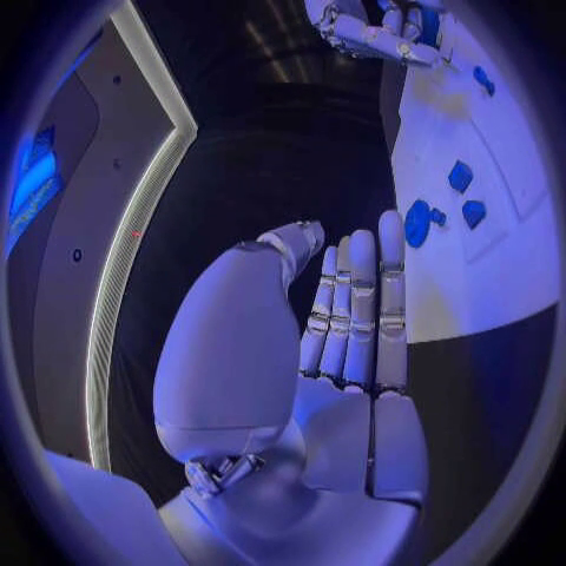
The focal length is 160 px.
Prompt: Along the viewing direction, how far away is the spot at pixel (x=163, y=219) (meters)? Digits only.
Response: 1.091

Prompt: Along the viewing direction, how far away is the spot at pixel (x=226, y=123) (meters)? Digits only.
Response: 1.243

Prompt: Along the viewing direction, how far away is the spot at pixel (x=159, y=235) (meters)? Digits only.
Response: 1.055

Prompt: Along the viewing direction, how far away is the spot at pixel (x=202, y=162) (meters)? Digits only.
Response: 1.157

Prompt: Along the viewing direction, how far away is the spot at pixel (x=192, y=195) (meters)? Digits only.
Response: 1.063

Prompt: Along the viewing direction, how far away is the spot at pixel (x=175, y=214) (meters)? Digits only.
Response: 1.064

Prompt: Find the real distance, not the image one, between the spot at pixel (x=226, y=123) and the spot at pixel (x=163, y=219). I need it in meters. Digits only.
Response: 0.988

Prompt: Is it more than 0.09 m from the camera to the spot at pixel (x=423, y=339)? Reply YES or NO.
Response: YES

